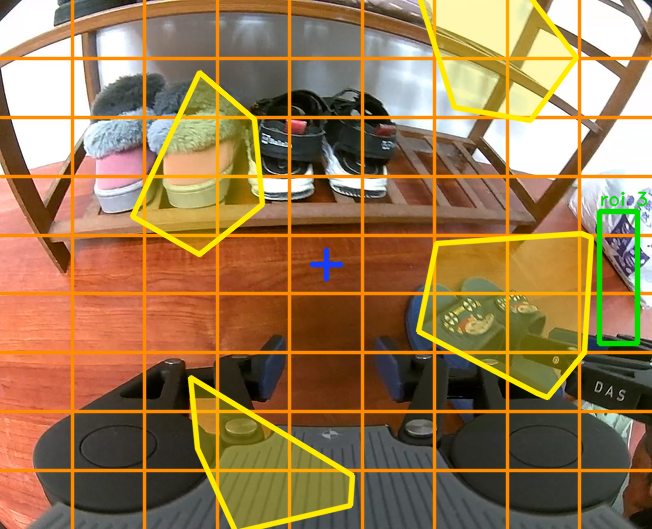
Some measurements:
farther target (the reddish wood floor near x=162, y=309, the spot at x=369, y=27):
The reddish wood floor near x=162, y=309
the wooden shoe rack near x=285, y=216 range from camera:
294 millimetres
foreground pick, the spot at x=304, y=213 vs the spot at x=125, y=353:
The spot at x=125, y=353
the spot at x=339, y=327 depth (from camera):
295 millimetres
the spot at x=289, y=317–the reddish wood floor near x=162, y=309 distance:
126 millimetres
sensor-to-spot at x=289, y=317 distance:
290 millimetres
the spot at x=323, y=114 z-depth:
304 millimetres
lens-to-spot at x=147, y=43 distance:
265 millimetres
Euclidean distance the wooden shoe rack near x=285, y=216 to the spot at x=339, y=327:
121 millimetres
